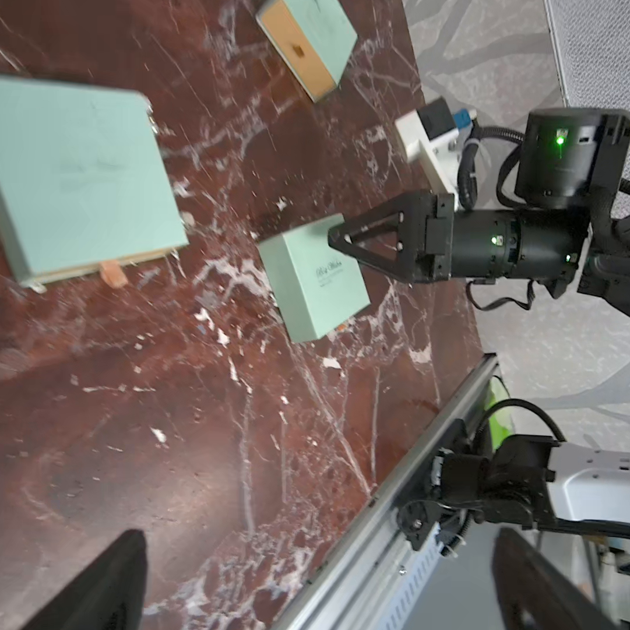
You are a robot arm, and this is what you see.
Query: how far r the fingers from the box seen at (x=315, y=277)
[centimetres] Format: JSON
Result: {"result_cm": 27.6}
